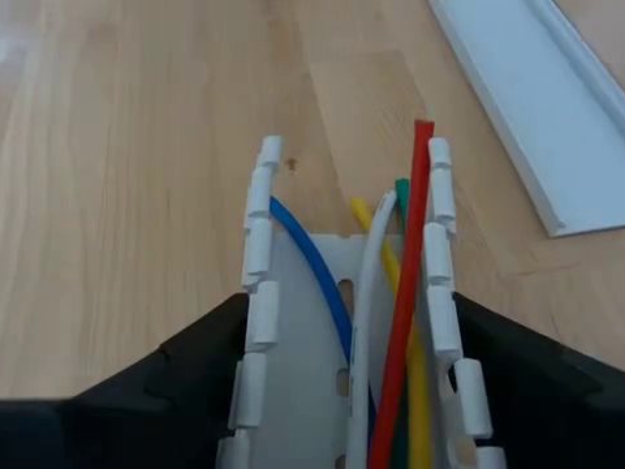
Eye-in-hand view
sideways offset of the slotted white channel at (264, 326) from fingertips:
Left: 2.0 cm.
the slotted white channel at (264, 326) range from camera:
8.6 cm.
